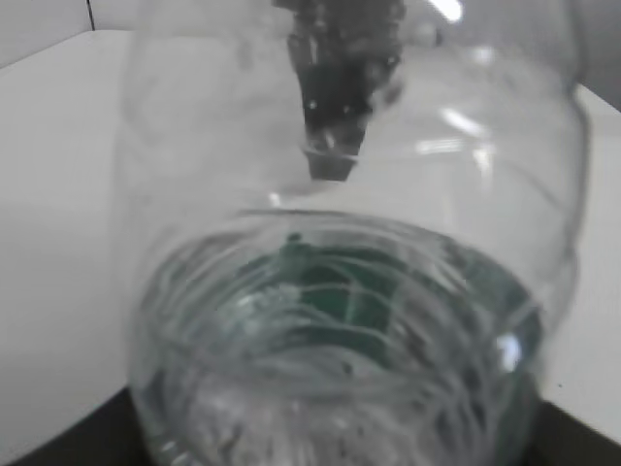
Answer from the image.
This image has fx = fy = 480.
Q: Which one is more distant from the lens: pixel column 31, row 394 or pixel column 80, row 329?
A: pixel column 80, row 329
Q: Say the depth of pixel column 76, row 280. No need to be exact. Write numbers in words.
A: eight inches
Q: In this picture, how far from the camera is pixel column 565, row 355? No need to be exact. Write numbers in words.
A: seven inches
Q: Which is farther away in this picture, pixel column 7, row 442 or pixel column 7, row 35?
A: pixel column 7, row 35
Q: how far away is pixel column 585, row 255 from the camera in this shot
No need to be exact. Write numbers in words.
A: nine inches
Q: Report the point-to-point distance between pixel column 585, row 255 and pixel column 80, row 329. No need to be exact. Write numbers in words.
A: nine inches
